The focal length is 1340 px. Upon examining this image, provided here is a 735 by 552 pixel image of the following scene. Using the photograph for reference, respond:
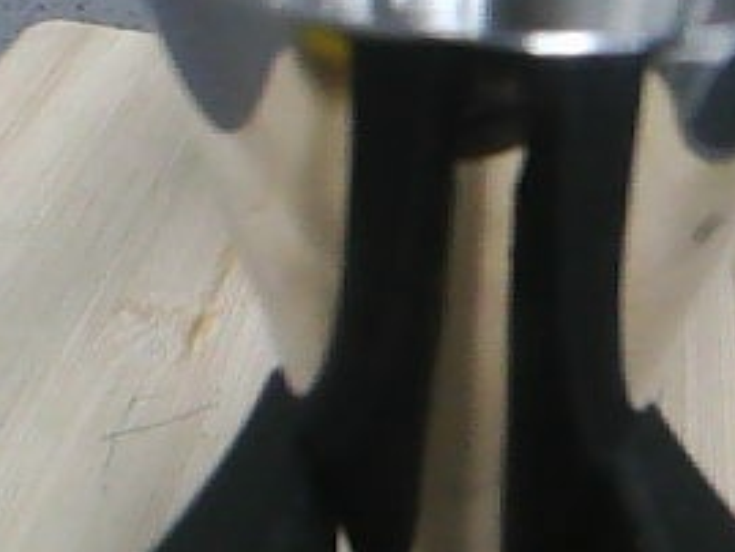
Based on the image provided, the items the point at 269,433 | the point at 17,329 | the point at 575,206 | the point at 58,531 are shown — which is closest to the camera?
the point at 575,206

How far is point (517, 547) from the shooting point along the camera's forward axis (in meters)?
0.091

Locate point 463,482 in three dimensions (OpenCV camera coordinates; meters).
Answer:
(0.006, 0.013, 0.088)

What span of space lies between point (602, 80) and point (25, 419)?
0.647 feet

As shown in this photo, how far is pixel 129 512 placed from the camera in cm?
23.2

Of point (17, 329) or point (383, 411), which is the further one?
point (17, 329)

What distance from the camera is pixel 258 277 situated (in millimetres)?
88

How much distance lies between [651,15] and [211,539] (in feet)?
0.188

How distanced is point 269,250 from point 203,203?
0.699 feet

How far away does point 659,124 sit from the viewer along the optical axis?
68mm

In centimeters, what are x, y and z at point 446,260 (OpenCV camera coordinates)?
(0.4, -0.1, 7.4)

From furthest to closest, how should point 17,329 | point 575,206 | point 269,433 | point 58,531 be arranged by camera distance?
point 17,329 > point 58,531 > point 269,433 > point 575,206

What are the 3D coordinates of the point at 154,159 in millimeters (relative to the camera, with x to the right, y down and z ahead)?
(-48, -26, 304)

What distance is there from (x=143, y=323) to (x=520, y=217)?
20.0 centimetres

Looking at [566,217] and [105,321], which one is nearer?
[566,217]

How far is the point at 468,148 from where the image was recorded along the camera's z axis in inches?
2.66

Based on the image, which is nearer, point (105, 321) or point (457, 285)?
point (457, 285)

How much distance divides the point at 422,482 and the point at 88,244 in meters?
0.200

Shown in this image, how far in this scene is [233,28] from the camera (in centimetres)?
7.0

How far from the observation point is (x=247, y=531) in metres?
0.085

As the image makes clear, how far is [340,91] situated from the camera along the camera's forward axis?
68 millimetres

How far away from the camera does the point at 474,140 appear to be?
6.7cm
